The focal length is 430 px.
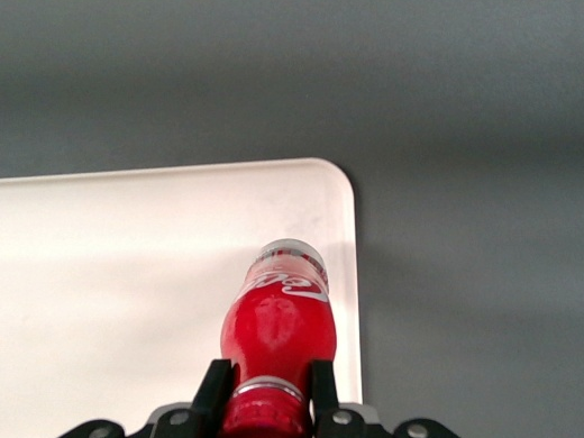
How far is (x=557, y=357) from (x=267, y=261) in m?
0.294

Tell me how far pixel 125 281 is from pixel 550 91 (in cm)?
38.7

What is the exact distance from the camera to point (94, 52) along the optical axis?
36.9cm

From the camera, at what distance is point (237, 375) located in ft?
0.445

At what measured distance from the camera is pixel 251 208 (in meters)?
0.367

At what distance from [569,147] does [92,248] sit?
0.408 m

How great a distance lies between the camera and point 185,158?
369 mm

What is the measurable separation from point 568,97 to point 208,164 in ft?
0.969

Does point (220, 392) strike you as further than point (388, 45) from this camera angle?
No

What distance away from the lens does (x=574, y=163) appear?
13.65 inches

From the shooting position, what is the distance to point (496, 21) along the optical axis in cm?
34.4

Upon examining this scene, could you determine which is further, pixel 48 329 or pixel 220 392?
pixel 48 329

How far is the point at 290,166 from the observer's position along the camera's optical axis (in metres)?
0.361

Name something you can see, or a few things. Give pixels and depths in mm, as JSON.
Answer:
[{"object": "tray", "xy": [97, 303], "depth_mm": 382}, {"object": "bottle", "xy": [275, 324], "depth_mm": 151}]

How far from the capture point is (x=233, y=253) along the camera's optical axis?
1.216 feet

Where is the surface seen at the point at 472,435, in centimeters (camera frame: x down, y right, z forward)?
(18.9, 15.7, 36.7)

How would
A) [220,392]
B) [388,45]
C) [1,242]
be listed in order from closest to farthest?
1. [220,392]
2. [388,45]
3. [1,242]

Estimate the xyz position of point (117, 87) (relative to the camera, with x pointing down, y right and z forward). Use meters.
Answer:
(-0.112, -0.148, 0.369)
